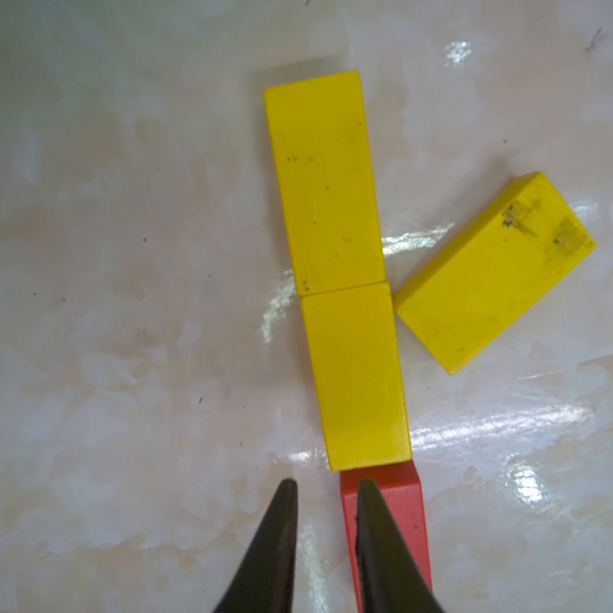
Q1. In the wrist camera's image, what's the vertical gap between the red block @ [407, 510] and the gripper's pointing direction?
[a] down 3 cm [b] up 3 cm
A1. [a]

Q2. Relative to my gripper, is the red block @ [407, 510] on the left or the right?
[a] right [b] left
A2. [a]

